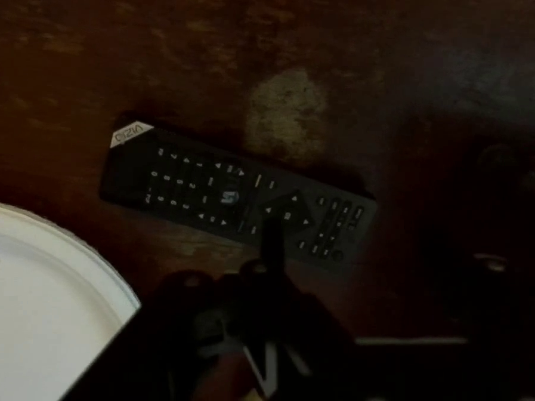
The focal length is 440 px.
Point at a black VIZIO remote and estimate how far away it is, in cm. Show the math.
Location: (174, 178)
Edge pixels: (107, 156), (363, 237)
Apparent size = √((363 − 107)² + (237 − 156)²) = 269 px
Physical size ≈ 16.2 cm
Depth = focal length × physical size ÷ apparent size = 440 × 16.2 ÷ 269 = 26.5 cm
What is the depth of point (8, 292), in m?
0.289
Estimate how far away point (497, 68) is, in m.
0.262
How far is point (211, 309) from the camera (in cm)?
11.3
